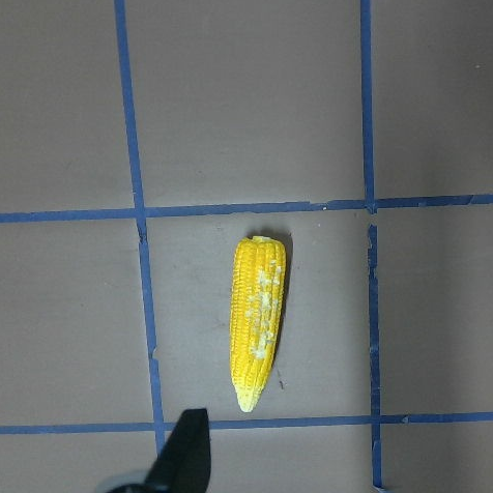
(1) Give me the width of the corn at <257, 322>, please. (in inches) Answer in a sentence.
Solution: Width-wise, the corn at <257, 322> comes in at 2.0in.
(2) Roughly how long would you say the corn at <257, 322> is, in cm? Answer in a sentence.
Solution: Measured end to end, the corn at <257, 322> is approximately 18.6cm.
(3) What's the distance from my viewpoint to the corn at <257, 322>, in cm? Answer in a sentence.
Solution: Looking through the camera, the corn at <257, 322> is about 47.3cm away.
